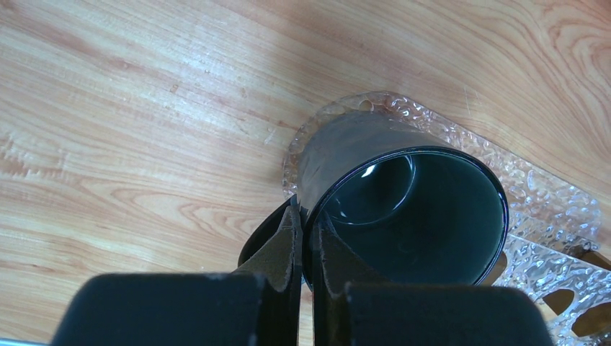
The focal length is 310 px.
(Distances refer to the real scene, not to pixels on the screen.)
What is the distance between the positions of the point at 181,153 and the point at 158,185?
0.094ft

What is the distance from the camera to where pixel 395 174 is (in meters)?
0.20

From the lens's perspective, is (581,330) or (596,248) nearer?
(581,330)

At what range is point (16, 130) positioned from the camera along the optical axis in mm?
178

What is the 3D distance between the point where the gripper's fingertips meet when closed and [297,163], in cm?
6.4

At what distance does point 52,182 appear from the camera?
0.639ft

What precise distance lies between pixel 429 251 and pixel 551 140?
0.14 meters

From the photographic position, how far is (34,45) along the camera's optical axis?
0.526 feet

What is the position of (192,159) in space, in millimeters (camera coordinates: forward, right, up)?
(200, -76, 10)

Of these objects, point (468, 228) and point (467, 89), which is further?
point (467, 89)

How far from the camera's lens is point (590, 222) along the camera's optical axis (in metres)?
0.27

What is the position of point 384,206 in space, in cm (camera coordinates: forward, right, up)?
(20.4, 4.8, -2.0)

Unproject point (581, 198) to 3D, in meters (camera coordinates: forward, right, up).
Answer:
(0.255, 0.224, -0.019)

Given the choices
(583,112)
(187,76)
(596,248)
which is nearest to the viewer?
(187,76)

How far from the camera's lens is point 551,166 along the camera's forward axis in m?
0.24

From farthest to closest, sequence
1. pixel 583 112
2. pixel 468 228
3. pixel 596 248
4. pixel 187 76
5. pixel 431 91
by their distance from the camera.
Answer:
pixel 596 248, pixel 583 112, pixel 431 91, pixel 187 76, pixel 468 228

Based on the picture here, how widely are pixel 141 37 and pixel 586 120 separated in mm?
298

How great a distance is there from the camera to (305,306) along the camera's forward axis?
276mm

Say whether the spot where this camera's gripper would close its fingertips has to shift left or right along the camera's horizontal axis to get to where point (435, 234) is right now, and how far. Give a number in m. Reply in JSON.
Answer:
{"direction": "right", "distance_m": 0.069}

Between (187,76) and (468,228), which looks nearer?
(468,228)

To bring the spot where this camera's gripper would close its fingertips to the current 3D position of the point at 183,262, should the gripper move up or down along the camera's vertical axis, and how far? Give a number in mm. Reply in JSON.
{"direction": "down", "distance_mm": 49}

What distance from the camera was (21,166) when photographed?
18.8 cm

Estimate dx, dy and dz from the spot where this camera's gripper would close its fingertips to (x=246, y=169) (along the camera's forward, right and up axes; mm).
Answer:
(58, -41, 22)

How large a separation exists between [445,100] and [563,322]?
0.17m

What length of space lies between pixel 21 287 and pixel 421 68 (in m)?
0.32

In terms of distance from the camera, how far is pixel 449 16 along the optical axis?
17.9cm

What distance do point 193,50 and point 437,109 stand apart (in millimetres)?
154
